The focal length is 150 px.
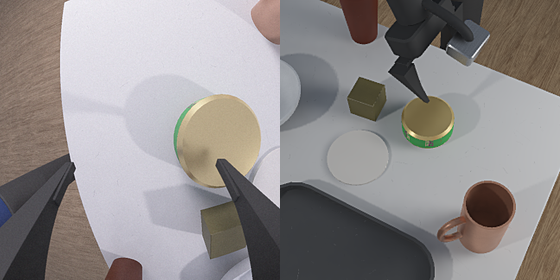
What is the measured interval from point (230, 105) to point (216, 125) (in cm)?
2.2

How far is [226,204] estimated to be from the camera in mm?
151

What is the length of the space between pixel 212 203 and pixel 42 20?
1.42 m

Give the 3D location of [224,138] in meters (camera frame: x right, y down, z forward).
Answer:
(0.070, -0.002, 0.112)

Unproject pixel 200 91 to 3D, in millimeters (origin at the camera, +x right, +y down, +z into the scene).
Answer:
(62, -50, 141)

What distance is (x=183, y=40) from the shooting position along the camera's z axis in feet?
0.44

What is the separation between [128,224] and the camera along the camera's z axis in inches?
6.91

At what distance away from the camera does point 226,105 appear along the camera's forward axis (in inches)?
4.26

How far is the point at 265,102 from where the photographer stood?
133 mm

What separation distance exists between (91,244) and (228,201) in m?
1.22

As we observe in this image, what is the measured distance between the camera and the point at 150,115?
151 mm

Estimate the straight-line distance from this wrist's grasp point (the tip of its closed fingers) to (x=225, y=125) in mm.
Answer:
73

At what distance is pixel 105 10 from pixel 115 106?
12.7 centimetres

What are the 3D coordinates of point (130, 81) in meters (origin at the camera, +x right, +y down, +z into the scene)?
(-0.010, -0.060, 0.148)

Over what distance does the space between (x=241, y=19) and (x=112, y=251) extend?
0.37m

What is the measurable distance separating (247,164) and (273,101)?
97mm

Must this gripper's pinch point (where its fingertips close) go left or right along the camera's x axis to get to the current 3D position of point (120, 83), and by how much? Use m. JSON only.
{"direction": "left", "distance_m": 0.024}

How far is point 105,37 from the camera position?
142 millimetres

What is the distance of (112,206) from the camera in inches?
6.82

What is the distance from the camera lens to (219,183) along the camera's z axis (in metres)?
0.12

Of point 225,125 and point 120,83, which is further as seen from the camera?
point 120,83
